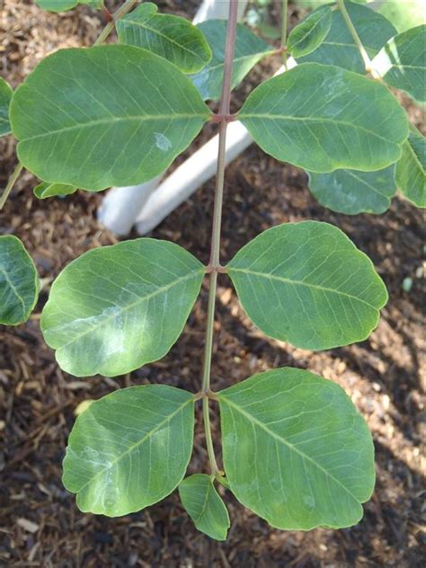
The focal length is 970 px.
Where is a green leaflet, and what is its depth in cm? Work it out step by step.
Position in the image: (103, 117)
Edge pixels: (12, 126), (206, 106)
Apparent size = sqrt((206 - 12)^2 + (126 - 106)^2) = 195 px
True size: about 6.3 cm
Depth = focal length * true size / apparent size = 970 * 6.3 / 195 = 31.3 cm
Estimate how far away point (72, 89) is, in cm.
30.6
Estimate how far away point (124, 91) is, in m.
0.316
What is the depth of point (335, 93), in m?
0.332
